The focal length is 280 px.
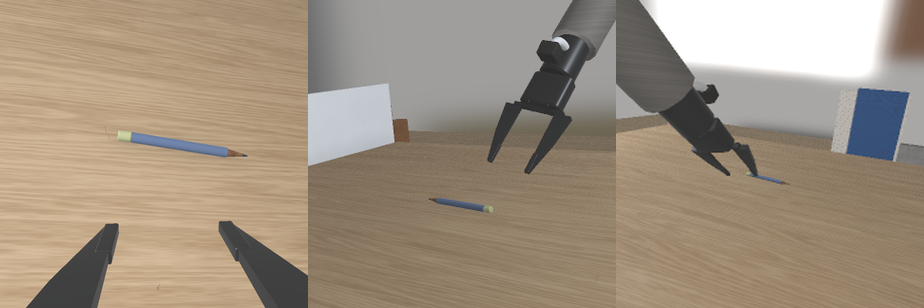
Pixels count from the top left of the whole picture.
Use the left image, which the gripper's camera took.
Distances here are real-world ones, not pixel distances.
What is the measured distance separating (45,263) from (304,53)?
41.6 cm

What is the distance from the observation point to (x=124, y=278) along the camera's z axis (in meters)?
0.179

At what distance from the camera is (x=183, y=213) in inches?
8.43

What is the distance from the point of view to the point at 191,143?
0.245m

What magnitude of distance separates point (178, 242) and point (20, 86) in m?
0.197

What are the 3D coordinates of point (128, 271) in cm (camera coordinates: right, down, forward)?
(-1.6, 7.6, 18.2)

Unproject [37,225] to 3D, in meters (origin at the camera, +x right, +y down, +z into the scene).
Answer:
(-0.078, 0.048, 0.188)

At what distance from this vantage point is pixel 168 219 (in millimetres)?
209

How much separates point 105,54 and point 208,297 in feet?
0.833

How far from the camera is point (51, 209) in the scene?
0.196 m

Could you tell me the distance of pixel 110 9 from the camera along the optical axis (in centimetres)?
36.4

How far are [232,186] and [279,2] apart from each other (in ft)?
1.342

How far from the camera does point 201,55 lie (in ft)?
1.129

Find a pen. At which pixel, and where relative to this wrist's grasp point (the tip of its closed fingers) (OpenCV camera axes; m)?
[176,144], offset (0.011, -0.051, 0.080)

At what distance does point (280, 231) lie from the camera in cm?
22.2
